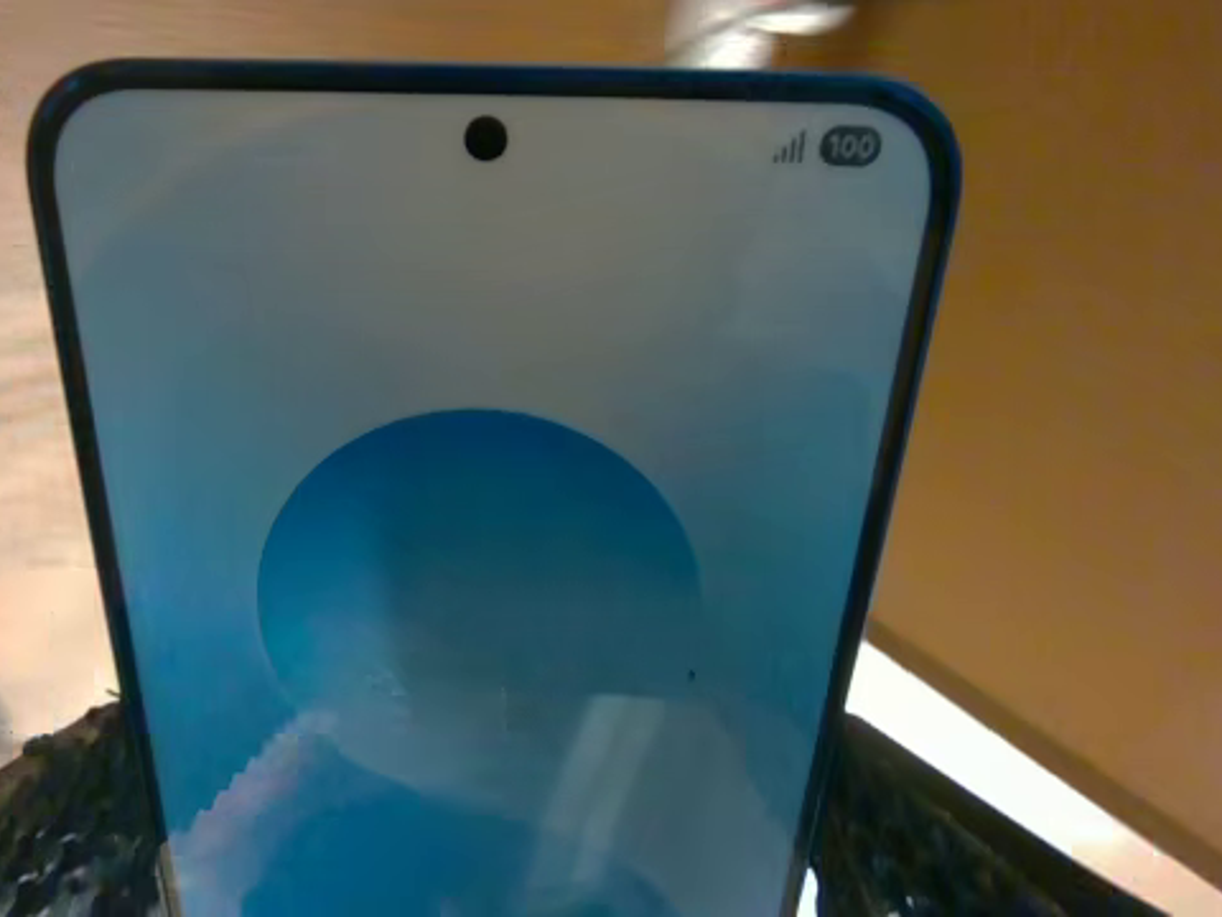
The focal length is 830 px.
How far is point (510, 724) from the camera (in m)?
0.091
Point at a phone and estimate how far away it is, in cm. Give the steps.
Position in the image: (492, 314)
Opposite edges: (85, 489), (892, 489)
Apparent size = 892 - 85 = 807 px
True size ≈ 7.8 cm
Depth = focal length * true size / apparent size = 830 * 7.8 / 807 = 8.0 cm
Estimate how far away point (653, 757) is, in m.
0.093
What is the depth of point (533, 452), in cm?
7.9
